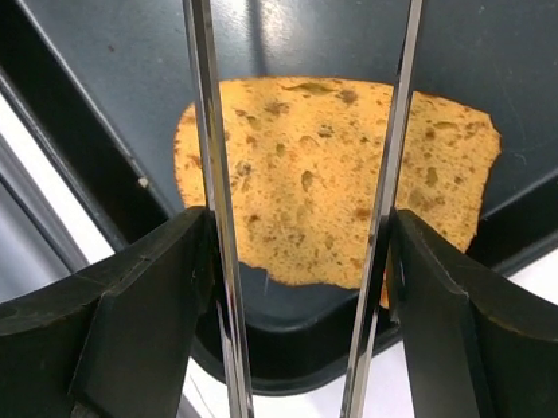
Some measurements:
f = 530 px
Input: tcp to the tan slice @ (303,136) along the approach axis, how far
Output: 4.3 cm
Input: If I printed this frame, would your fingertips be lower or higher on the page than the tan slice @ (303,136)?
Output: lower
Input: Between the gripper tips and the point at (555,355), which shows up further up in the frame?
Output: the gripper tips
